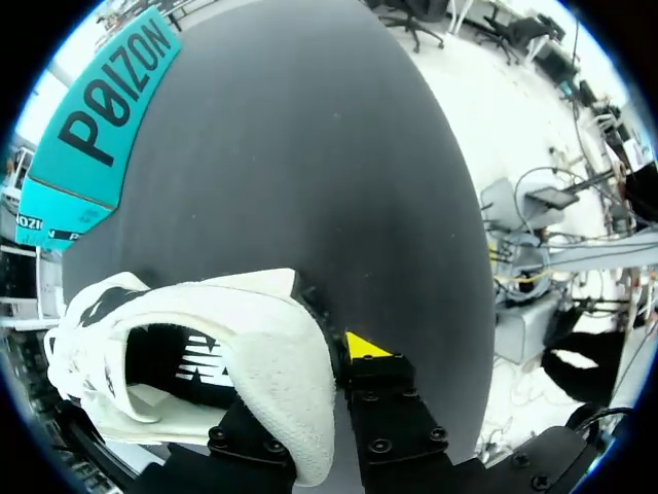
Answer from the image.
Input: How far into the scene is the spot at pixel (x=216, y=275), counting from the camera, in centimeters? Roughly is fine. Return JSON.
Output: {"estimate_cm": 15}
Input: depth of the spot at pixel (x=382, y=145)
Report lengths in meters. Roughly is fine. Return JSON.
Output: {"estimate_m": 0.16}
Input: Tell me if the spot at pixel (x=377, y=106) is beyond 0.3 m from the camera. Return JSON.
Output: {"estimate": false}
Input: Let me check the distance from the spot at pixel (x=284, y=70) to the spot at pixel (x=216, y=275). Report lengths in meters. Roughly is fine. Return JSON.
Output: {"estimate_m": 0.23}
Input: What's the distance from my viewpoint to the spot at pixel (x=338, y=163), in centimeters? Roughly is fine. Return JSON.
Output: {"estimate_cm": 16}
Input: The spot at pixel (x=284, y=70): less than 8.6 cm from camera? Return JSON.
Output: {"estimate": false}
